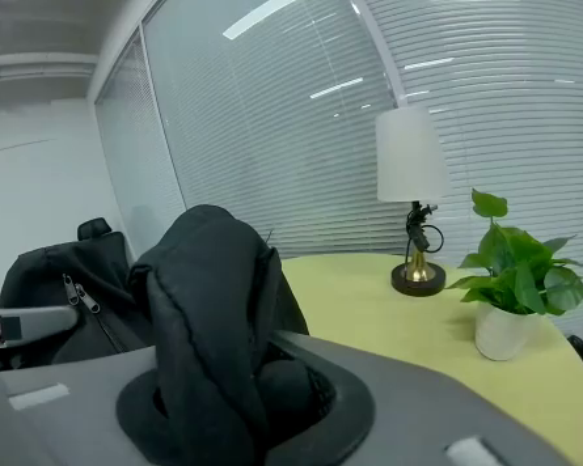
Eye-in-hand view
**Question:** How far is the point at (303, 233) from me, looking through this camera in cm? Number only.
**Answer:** 79.3

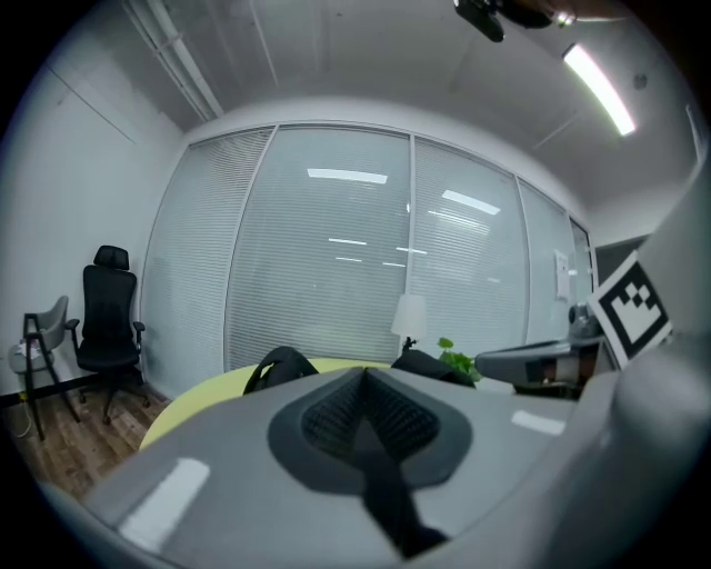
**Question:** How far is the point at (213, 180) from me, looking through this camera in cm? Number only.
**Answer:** 96.1

